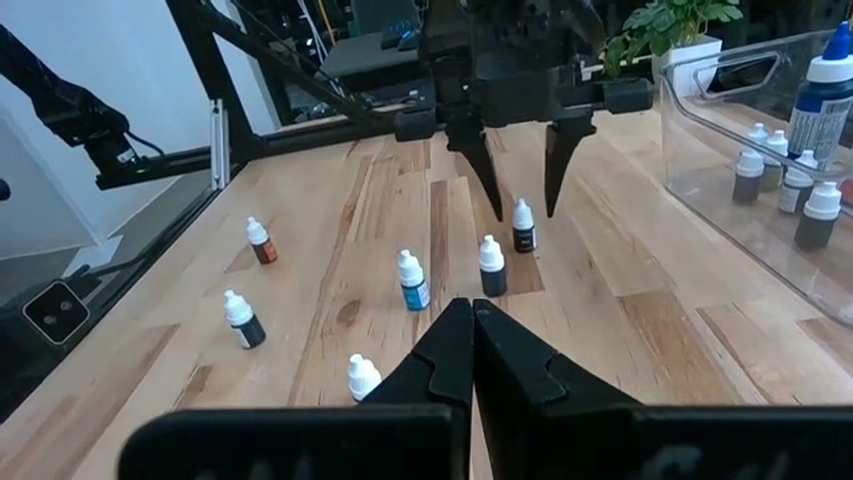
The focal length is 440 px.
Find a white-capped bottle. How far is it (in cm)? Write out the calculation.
Position in the image: (413, 280)
Endpoints: (406, 250), (420, 310)
Size in pixels = sqrt((420 - 406)^2 + (310 - 250)^2) = 62 px
Physical size: about 4.8 cm
Depth = focal length * physical size / size in pixels = 440 * 4.8 / 62 = 34.1 cm
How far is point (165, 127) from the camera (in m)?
2.634
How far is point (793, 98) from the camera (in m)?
0.414
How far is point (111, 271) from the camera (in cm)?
46.5
